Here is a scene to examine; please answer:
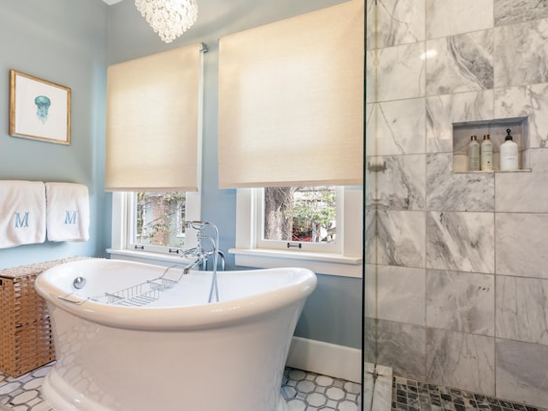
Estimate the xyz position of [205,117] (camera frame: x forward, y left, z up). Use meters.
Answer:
(2.02, 0.49, 0.63)

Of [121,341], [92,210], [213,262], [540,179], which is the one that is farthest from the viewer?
[92,210]

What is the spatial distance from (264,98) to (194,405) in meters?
1.62

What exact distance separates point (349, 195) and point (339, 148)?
282mm

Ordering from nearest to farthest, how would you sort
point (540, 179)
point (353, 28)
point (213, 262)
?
point (540, 179) < point (353, 28) < point (213, 262)

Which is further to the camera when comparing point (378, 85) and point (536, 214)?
point (378, 85)

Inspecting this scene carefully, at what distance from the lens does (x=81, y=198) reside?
7.14ft

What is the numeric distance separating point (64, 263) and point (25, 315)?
13.2 inches

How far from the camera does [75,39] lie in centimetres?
223

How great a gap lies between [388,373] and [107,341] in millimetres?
1458

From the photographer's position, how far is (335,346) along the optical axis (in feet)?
5.39

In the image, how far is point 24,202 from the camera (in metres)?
1.89

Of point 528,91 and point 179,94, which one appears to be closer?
point 528,91

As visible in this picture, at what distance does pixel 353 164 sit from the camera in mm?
1543

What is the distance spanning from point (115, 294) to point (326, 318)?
1.34m

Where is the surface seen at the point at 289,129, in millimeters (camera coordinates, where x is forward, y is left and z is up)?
(1698, -98, 467)

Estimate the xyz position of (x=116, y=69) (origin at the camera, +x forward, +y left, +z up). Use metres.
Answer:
(2.24, 1.24, 1.07)

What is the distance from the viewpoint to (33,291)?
5.82ft

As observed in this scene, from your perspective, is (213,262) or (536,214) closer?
(536,214)

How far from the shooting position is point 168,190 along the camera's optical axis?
6.72 feet

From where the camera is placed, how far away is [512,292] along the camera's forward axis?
53.5 inches

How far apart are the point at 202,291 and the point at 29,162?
5.07 feet

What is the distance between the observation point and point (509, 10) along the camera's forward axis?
135 centimetres
